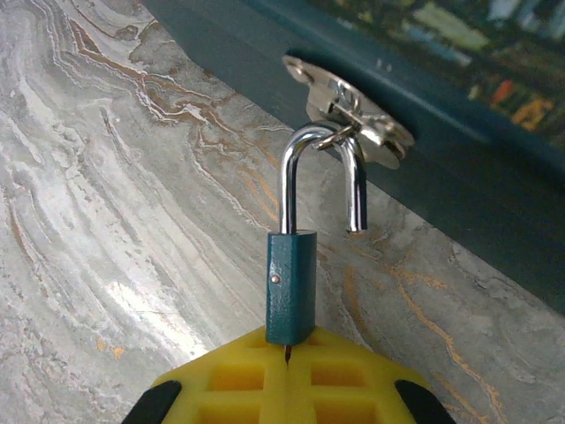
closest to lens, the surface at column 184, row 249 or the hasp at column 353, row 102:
the hasp at column 353, row 102
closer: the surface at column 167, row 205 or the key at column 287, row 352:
the key at column 287, row 352
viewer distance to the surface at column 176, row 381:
6.5 centimeters
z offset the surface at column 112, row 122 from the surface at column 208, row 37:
4.4 centimeters
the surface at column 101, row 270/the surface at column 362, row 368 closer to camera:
the surface at column 362, row 368
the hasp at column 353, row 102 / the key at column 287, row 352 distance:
5.4 centimeters
